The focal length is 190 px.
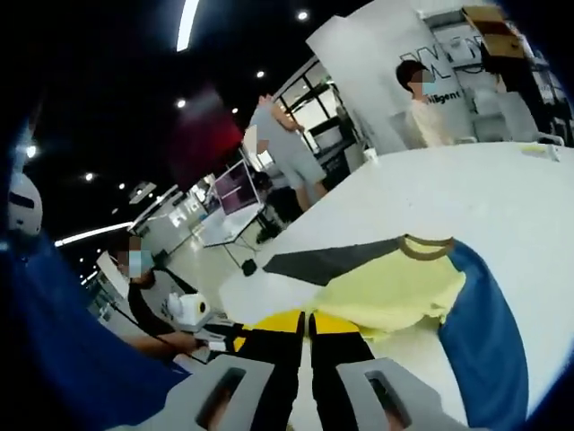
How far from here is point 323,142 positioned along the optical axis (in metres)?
2.728

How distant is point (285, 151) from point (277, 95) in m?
3.169

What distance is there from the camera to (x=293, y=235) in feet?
2.528

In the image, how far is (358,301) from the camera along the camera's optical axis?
1.130 feet

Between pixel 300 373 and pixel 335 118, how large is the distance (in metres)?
3.804

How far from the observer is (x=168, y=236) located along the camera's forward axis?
5.016m

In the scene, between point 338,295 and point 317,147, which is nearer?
point 338,295

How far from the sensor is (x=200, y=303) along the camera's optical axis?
32.4cm

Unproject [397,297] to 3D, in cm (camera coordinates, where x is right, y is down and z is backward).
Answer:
(18.5, 13.5, -30.0)

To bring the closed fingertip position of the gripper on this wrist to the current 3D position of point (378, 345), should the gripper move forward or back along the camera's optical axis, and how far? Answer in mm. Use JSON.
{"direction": "forward", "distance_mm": 116}

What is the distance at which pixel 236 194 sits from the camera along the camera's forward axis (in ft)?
3.225

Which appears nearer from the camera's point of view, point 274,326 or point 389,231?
point 274,326

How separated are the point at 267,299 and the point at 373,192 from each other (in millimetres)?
563

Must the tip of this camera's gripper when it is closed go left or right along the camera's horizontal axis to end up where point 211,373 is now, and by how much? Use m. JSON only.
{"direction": "left", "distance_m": 0.041}

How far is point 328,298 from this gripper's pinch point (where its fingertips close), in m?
0.286

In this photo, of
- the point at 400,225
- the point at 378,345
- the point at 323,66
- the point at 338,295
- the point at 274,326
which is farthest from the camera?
the point at 323,66

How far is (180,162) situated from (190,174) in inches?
3.97

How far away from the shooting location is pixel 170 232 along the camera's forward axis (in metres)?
5.027

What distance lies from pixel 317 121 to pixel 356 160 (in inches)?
68.73

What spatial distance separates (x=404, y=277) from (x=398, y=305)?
2.57 inches

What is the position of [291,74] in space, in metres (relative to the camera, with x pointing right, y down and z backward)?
(-0.146, -3.297, -3.238)

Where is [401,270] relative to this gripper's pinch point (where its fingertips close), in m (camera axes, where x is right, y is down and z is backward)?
(0.204, 0.040, -0.219)

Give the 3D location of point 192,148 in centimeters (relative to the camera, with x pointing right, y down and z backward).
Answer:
(-54.2, -39.2, -81.5)

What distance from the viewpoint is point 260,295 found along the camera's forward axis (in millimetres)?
539

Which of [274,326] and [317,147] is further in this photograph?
[317,147]

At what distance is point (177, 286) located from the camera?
2.724ft

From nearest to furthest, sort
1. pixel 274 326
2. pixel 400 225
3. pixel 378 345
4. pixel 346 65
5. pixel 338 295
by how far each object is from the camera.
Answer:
pixel 274 326 → pixel 378 345 → pixel 338 295 → pixel 400 225 → pixel 346 65
